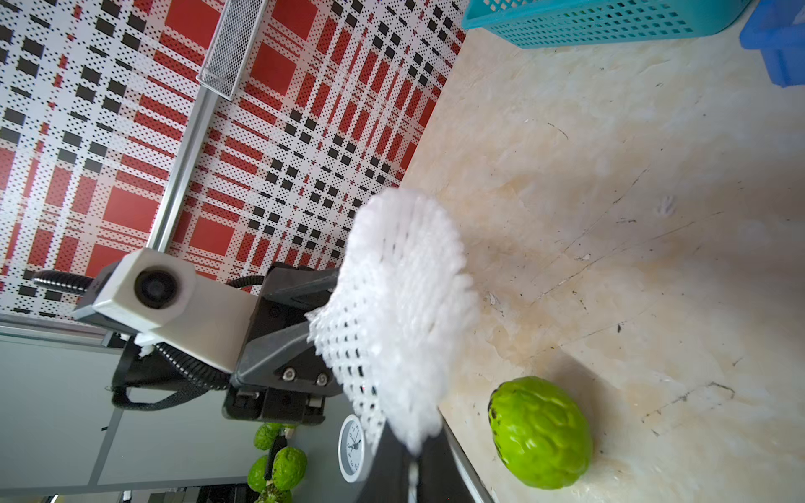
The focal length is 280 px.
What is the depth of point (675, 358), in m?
0.210
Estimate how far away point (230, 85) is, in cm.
53.0
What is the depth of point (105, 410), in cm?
67.3
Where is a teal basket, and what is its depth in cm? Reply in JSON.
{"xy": [574, 23], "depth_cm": 32.0}
